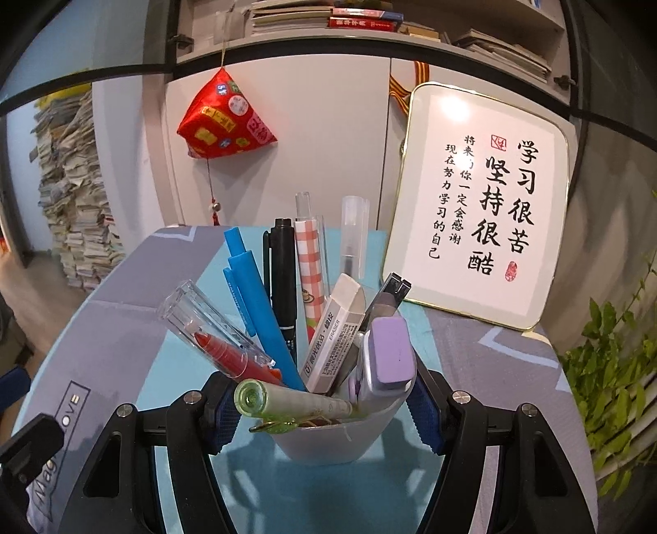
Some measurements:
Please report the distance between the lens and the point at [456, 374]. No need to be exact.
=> 18 cm
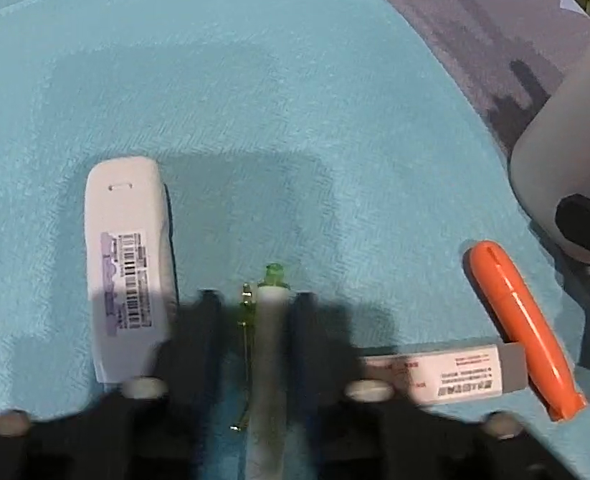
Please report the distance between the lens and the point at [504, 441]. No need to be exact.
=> 7 cm
